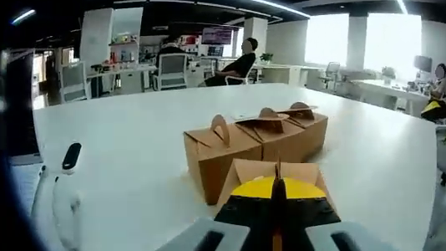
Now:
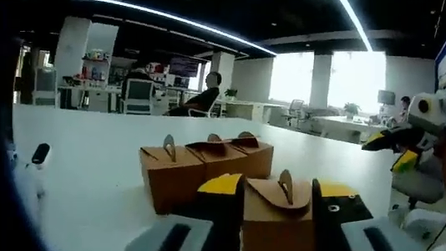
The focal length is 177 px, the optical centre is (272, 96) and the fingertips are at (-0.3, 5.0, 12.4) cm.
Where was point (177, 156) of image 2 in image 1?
[231, 140]
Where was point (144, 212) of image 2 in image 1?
[193, 203]
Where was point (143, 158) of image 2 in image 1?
[188, 143]
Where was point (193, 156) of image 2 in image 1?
[246, 135]
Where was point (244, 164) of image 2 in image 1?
[301, 139]
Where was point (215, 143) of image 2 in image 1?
[271, 120]
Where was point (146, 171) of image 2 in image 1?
[196, 160]
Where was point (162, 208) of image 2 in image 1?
[214, 199]
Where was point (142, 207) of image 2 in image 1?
[190, 197]
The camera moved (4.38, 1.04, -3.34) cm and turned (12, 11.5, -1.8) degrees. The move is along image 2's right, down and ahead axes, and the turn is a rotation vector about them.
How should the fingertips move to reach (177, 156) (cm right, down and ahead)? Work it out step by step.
Same point in image 1: (231, 140)
Lens distortion: too large to triangulate
Depth by eye ≈ 24.9 cm
Right of the camera ≈ -15.8 cm
Down from the camera ≈ 9.8 cm
From the fingertips = (right, down, depth) - fingertips = (-15.8, 9.8, 24.9) - (-0.3, 5.0, 12.4) = (-15.5, 4.8, 12.5) cm
Is that point where the fingertips would close? no
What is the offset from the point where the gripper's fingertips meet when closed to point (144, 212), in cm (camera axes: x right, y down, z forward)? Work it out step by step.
Same point in image 1: (193, 203)
Lens distortion: too large to triangulate
Depth by eye ≈ 17.1 cm
Right of the camera ≈ -19.7 cm
Down from the camera ≈ 17.8 cm
From the fingertips = (right, down, depth) - fingertips = (-19.7, 17.8, 17.1) - (-0.3, 5.0, 12.4) = (-19.4, 12.8, 4.7) cm
Is that point where the fingertips would close? no
